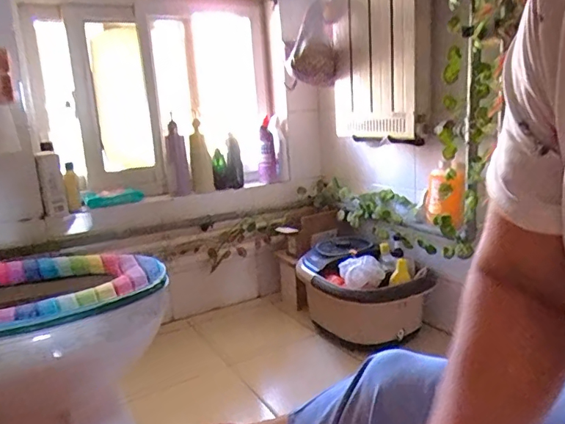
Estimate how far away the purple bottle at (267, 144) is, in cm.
164.3
